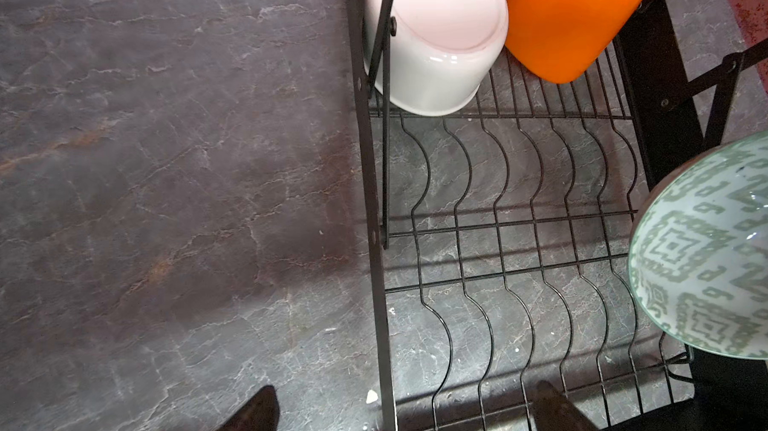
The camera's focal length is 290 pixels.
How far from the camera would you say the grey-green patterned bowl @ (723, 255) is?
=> about 18.5 centimeters
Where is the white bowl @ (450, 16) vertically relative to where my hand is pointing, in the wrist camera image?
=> 12.3 centimeters up
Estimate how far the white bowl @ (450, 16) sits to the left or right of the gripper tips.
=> 3.2 centimeters to the right
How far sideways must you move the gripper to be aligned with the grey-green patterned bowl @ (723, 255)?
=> 20.6 centimeters to the right
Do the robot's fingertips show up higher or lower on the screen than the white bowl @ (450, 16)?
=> lower
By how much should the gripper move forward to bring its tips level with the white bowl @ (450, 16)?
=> about 16.8 centimeters
